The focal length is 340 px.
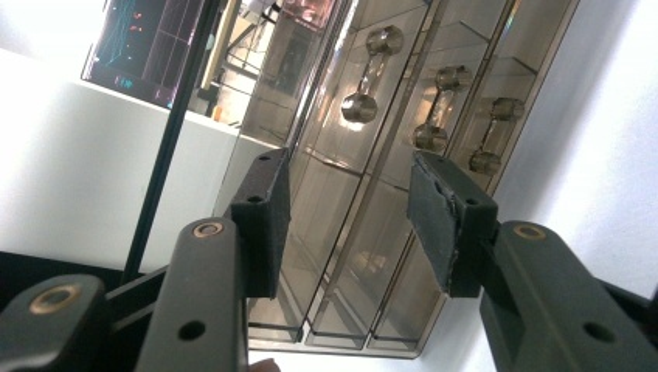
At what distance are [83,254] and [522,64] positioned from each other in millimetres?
1410

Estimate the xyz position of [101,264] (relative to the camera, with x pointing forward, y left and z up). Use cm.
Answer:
(118.0, 80.3, -27.6)

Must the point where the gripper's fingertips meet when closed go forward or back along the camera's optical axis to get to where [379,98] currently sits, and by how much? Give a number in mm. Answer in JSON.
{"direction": "forward", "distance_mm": 22}

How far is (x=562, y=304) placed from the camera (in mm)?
55

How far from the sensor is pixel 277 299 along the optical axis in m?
0.139

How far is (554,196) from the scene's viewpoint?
5.53 inches

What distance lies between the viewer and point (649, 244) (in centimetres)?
11.0

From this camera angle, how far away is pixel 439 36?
13.3 centimetres

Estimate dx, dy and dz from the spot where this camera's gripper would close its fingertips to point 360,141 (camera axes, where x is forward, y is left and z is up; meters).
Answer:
(0.026, -0.008, 0.013)

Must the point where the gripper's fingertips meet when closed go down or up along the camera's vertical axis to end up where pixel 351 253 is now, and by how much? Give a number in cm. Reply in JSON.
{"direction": "down", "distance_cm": 3.4}

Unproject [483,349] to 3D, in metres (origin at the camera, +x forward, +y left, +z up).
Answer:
(0.149, -0.069, -0.073)

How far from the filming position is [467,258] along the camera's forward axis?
0.265ft

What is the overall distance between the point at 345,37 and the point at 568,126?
0.339 ft

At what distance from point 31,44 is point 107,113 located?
326 millimetres

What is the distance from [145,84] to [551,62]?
4.600 feet

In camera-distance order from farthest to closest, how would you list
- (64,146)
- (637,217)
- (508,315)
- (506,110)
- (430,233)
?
1. (64,146)
2. (506,110)
3. (637,217)
4. (430,233)
5. (508,315)

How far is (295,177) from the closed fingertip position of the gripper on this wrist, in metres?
0.021

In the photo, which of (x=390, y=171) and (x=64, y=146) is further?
(x=64, y=146)

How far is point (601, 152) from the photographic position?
130mm

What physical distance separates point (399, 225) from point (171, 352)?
0.380ft

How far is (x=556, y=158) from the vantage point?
0.473ft

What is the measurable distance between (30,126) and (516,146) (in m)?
1.428

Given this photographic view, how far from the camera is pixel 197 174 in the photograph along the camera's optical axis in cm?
134.9

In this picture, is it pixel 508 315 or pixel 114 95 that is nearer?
pixel 508 315

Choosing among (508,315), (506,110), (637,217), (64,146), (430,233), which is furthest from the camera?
(64,146)

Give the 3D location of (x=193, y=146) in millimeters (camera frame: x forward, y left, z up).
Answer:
(1345, 543, 159)

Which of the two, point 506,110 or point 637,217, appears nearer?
point 637,217
